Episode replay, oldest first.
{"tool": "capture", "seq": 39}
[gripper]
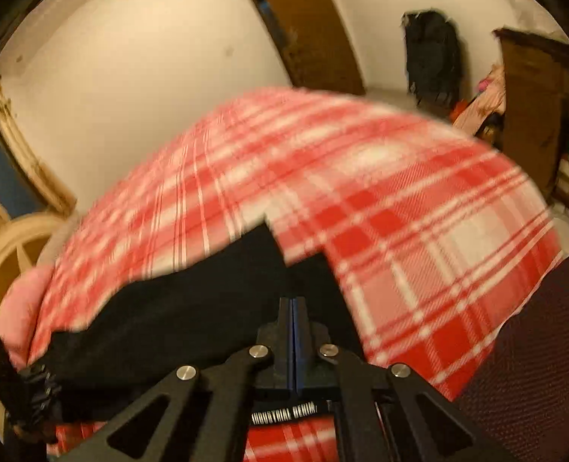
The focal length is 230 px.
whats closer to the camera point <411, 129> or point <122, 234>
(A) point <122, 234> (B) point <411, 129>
(B) point <411, 129>
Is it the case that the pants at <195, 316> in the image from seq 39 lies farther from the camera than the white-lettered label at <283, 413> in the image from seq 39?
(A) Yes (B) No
(A) Yes
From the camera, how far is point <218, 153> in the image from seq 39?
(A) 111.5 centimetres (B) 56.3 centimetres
(B) 56.3 centimetres
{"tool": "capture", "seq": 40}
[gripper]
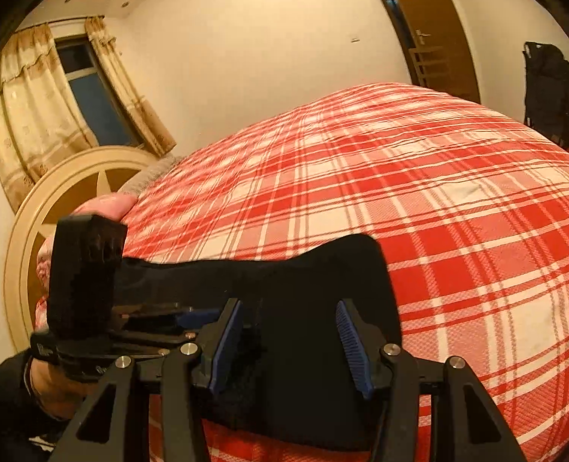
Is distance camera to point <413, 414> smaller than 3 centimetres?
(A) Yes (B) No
(B) No
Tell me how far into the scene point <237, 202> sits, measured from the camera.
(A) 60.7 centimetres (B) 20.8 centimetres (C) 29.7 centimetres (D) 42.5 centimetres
(D) 42.5 centimetres
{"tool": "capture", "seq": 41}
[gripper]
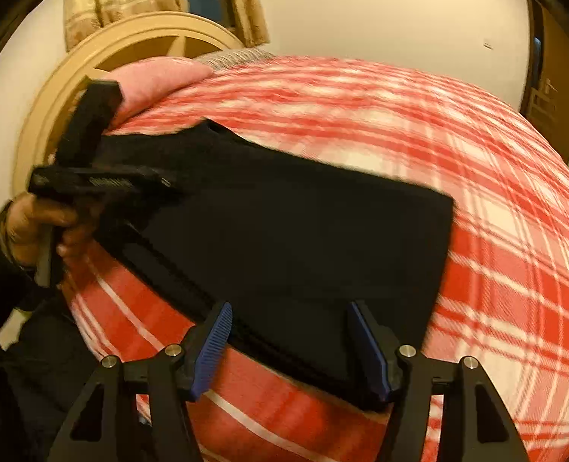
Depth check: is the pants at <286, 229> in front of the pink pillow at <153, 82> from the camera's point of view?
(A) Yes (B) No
(A) Yes
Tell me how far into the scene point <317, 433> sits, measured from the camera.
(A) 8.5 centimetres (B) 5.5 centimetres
(A) 8.5 centimetres
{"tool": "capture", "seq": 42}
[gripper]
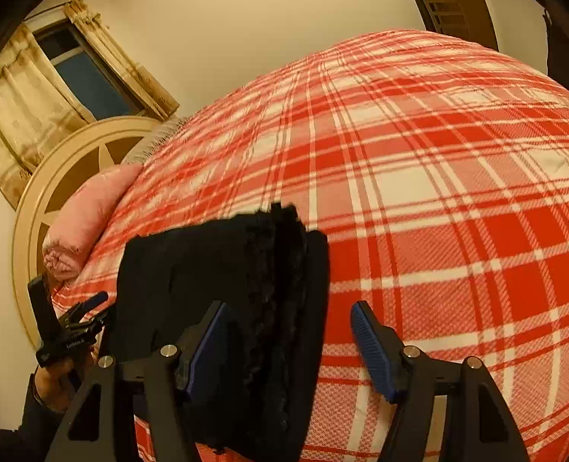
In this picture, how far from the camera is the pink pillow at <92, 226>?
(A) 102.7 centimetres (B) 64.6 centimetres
(B) 64.6 centimetres
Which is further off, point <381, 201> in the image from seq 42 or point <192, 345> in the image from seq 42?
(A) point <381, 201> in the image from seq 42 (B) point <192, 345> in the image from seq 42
(A) point <381, 201> in the image from seq 42
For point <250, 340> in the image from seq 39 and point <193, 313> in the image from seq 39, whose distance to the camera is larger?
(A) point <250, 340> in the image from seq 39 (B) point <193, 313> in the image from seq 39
(B) point <193, 313> in the image from seq 39
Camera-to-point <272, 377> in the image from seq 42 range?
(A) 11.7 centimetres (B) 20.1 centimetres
(A) 11.7 centimetres
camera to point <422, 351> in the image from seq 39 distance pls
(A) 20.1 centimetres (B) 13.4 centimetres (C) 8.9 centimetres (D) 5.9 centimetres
(B) 13.4 centimetres
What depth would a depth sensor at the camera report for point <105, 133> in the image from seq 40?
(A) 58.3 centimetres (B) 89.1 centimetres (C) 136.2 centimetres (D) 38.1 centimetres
(C) 136.2 centimetres
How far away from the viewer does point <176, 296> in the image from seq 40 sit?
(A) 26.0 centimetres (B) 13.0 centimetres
(A) 26.0 centimetres
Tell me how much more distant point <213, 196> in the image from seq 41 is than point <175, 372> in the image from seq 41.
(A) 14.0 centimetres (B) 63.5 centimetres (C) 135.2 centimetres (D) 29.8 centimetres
(A) 14.0 centimetres
